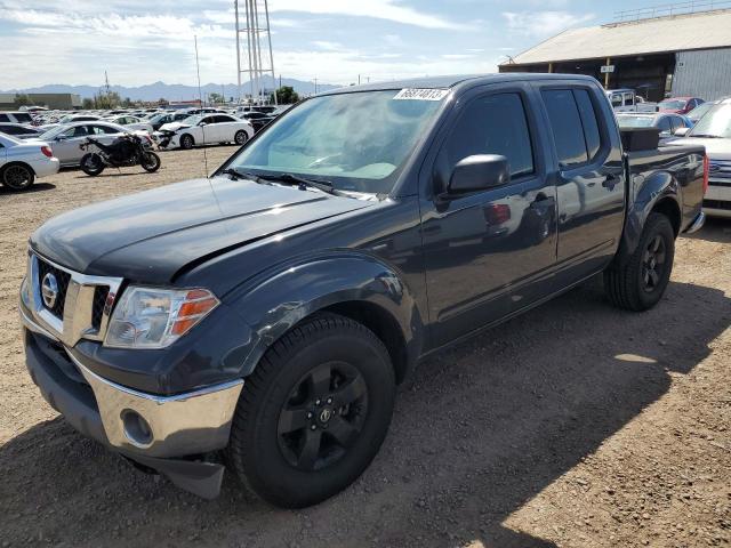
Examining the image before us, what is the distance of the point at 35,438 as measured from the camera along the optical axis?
3.17 m

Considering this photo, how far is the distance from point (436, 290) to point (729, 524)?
1.61 metres

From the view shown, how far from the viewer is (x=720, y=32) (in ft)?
138

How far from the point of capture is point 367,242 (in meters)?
2.64

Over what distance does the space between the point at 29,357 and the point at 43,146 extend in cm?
1300

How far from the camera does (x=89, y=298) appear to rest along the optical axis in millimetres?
2287

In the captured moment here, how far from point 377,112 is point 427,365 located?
1.75 meters

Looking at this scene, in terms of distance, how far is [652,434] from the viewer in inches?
123

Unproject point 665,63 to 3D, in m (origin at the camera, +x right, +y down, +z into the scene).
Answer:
(22.88, -16.08, 44.38)

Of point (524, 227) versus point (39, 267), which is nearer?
point (39, 267)

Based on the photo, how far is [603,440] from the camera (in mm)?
3084

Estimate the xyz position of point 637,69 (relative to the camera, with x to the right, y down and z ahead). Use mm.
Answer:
(21816, -16419, 46562)

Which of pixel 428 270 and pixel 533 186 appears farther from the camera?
pixel 533 186

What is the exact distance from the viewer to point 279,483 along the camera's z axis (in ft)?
7.93

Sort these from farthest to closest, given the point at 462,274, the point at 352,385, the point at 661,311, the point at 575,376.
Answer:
the point at 661,311
the point at 575,376
the point at 462,274
the point at 352,385

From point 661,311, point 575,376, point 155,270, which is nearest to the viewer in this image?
point 155,270

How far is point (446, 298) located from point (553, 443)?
0.96 metres

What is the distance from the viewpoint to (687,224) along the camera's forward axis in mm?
5230

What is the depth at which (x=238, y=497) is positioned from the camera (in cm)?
270

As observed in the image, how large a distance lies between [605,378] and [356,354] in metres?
2.04

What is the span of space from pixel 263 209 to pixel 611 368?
2612 mm

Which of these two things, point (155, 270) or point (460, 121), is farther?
point (460, 121)

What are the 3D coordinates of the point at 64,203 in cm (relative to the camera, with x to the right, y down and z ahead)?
(-580, -135, 1121)
